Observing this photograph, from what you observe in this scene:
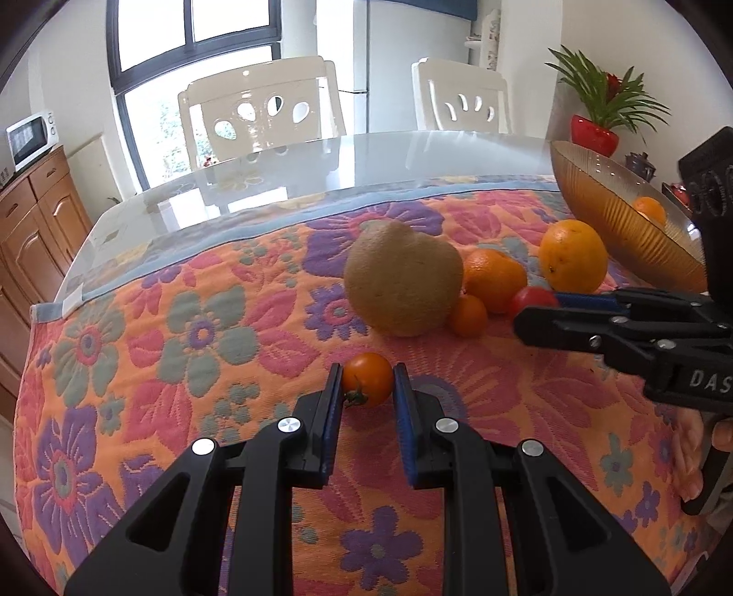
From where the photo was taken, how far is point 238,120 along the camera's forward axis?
1.563ft

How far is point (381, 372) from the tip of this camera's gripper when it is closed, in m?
0.021

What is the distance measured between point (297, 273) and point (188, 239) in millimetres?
136

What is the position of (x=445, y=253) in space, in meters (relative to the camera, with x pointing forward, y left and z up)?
(0.133, -0.038, 0.024)

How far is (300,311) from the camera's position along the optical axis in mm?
162

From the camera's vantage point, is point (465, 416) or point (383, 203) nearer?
point (465, 416)

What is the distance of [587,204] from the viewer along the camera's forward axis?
18.1 cm

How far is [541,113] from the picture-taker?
0.574m

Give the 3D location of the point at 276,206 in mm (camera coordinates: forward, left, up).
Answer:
(257, 88, 94)

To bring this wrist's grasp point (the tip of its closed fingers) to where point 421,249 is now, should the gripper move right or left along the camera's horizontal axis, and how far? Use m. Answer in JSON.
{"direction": "right", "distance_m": 0.025}

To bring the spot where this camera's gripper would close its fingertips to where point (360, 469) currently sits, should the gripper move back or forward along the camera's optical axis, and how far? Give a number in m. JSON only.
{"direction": "back", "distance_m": 0.025}

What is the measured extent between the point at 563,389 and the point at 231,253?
0.786 ft

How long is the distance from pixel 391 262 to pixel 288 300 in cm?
7.4

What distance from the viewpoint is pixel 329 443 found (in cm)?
7.7

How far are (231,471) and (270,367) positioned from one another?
76 mm

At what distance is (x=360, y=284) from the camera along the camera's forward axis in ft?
0.428

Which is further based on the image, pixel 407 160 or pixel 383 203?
pixel 407 160

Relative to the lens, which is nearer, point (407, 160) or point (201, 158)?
point (407, 160)

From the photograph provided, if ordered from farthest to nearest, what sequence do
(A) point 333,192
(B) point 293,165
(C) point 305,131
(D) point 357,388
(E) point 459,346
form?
(C) point 305,131 > (B) point 293,165 > (A) point 333,192 > (E) point 459,346 > (D) point 357,388

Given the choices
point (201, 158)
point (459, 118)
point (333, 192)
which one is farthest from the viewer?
point (459, 118)

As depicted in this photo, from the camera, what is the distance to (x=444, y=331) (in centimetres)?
15.2

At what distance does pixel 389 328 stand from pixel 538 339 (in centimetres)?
7.1

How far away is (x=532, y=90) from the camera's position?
1.820 ft

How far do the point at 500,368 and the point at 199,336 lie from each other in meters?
0.172

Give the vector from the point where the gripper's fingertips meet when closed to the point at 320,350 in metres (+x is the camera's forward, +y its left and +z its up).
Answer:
(0.015, 0.024, 0.010)

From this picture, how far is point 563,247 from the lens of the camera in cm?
15.1

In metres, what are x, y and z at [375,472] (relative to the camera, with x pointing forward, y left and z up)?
(0.104, -0.004, -0.072)
